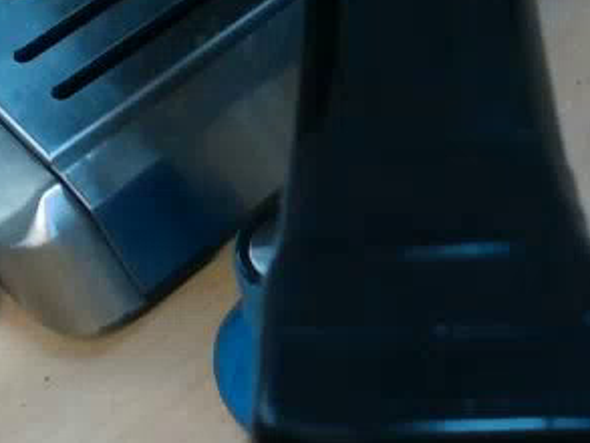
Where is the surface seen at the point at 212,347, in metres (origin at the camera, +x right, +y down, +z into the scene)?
(-0.022, 0.034, 0.333)

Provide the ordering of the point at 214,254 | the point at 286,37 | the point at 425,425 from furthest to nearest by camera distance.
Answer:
the point at 214,254 → the point at 286,37 → the point at 425,425

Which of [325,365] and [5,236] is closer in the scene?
[325,365]

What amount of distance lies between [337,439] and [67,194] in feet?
0.74

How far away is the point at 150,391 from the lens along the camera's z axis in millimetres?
329

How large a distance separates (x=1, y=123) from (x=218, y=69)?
5.5 cm

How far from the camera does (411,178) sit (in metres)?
0.09

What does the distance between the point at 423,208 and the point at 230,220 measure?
0.24m

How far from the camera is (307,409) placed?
8.2 centimetres

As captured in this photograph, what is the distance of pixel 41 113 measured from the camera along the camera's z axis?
30.6 centimetres

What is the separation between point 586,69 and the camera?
37.1 centimetres

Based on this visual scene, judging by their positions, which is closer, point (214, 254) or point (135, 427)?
point (135, 427)

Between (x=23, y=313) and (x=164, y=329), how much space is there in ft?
0.13

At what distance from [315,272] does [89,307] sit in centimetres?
23.3

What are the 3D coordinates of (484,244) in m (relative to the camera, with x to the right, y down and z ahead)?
(0.014, 0.002, 0.089)

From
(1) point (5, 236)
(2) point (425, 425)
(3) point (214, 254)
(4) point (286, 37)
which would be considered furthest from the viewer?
(3) point (214, 254)

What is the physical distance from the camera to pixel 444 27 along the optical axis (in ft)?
0.34

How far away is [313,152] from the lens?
0.10m

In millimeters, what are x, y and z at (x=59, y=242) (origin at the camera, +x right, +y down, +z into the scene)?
(-56, 5, 298)

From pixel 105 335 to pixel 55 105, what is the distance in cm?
6.7

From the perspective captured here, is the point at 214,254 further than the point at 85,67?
Yes

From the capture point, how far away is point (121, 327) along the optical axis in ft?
1.11

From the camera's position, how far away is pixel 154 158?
12.00 inches
